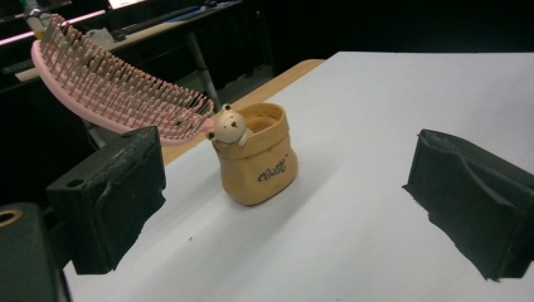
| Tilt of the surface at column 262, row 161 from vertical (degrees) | 3 |
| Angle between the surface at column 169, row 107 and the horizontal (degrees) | 67 |
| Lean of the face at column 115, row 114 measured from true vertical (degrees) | 25 |
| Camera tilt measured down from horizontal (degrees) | 34 |
